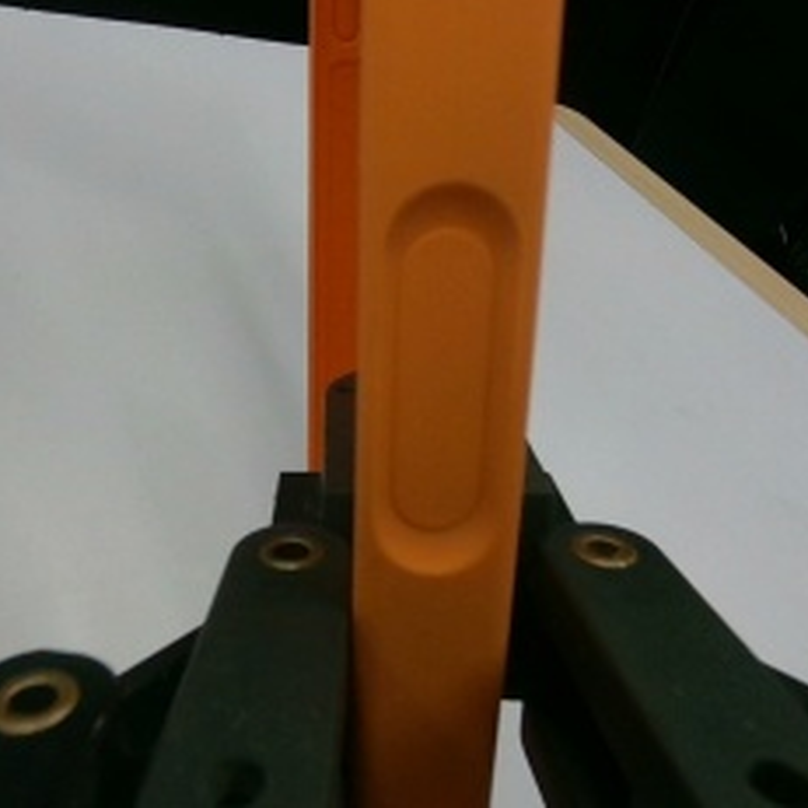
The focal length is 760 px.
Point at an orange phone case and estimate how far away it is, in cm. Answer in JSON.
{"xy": [459, 82], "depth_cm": 5.2}
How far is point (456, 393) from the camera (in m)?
0.06
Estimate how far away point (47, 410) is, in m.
0.24
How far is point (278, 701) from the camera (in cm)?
5.5
